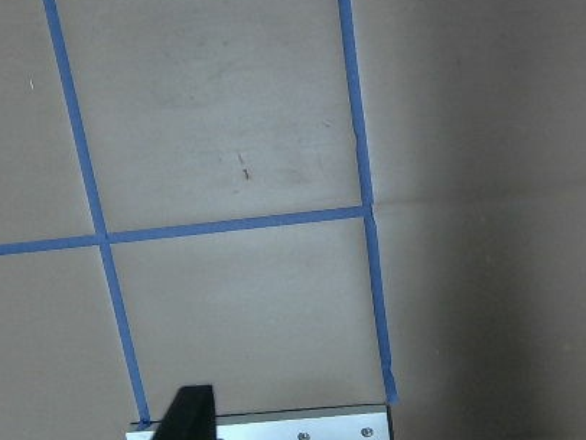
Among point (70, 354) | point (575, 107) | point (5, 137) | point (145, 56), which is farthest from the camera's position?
point (70, 354)

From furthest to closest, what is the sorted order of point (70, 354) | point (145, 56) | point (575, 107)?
point (70, 354), point (145, 56), point (575, 107)

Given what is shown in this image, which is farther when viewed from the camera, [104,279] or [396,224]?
[104,279]

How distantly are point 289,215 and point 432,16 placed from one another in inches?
7.99

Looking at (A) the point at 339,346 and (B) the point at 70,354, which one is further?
(B) the point at 70,354

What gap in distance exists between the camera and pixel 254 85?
0.551 m

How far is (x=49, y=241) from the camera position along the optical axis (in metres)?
0.620

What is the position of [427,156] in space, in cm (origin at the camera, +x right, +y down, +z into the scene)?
(11.1, -5.2, 54.9)

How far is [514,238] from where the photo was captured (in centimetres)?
56.1

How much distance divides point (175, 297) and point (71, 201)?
12.3 cm

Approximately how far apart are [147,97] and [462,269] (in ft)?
0.992

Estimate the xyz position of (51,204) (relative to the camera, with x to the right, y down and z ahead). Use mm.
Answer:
(-209, -14, 609)

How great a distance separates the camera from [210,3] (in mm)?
535

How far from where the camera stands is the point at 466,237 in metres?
0.566

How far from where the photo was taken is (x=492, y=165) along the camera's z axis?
0.544 meters

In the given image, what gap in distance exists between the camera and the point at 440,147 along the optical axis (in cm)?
54.5

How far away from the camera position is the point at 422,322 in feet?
1.957

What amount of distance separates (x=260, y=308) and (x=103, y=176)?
0.582 ft

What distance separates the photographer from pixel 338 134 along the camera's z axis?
554mm

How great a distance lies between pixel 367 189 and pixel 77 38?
0.267m

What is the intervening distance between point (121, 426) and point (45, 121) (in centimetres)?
29.6

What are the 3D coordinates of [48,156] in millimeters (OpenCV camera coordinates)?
(-207, -55, 595)

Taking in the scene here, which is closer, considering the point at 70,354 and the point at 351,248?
the point at 351,248
